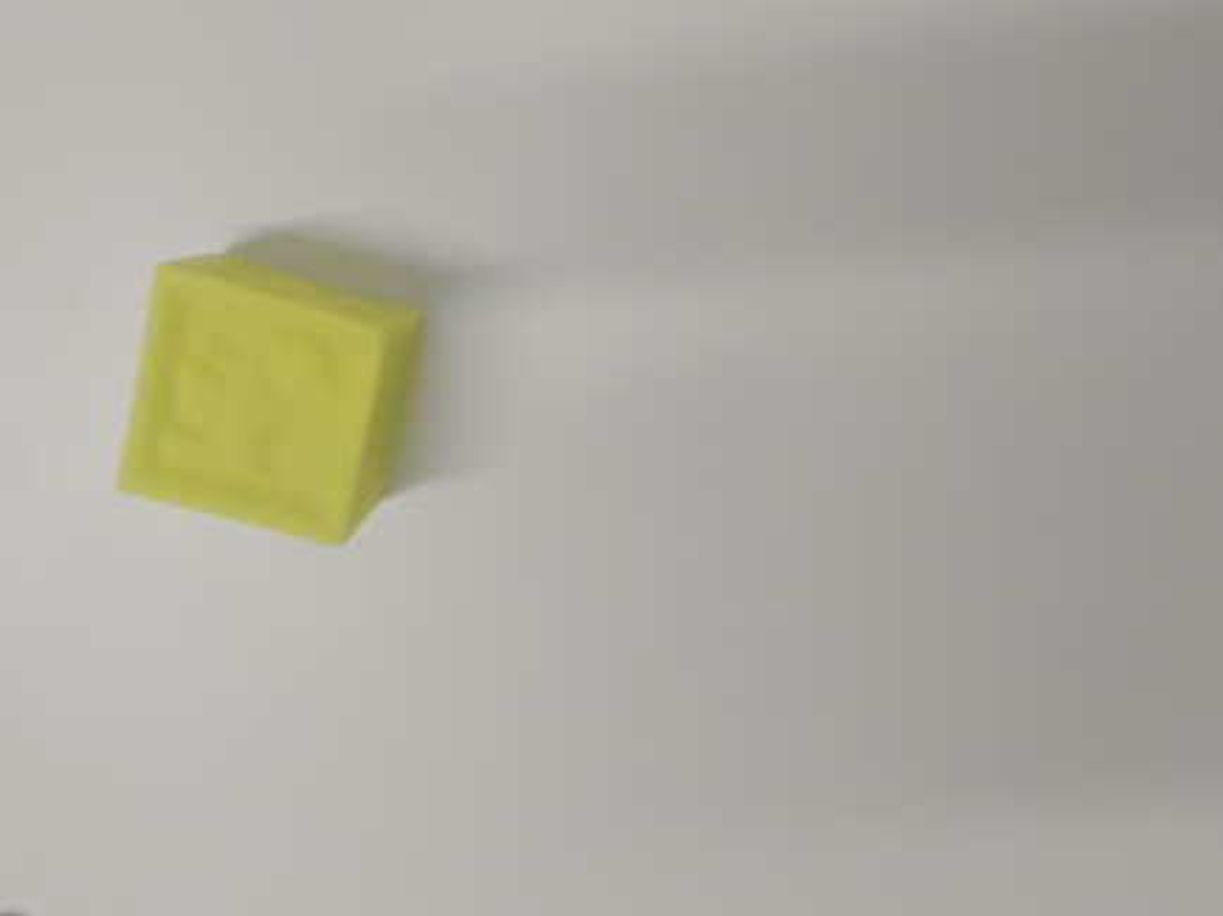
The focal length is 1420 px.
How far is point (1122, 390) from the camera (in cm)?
37.9
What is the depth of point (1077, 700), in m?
0.401
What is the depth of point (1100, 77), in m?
0.360
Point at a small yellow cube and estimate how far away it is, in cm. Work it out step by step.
Position in the image: (277, 376)
Opposite edges: (239, 518), (296, 276)
Span in pixels = sqrt((296 - 239)^2 + (518 - 276)^2) = 249 px
True span: about 6.3 cm
Distance from the camera = focal length * true span / span in pixels = 1420 * 6.3 / 249 = 35.9 cm
